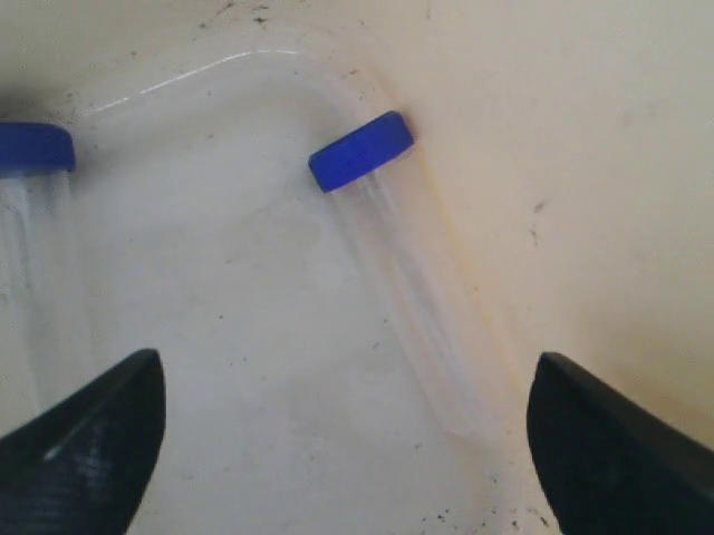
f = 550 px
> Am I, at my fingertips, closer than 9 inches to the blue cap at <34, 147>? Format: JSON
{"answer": true}
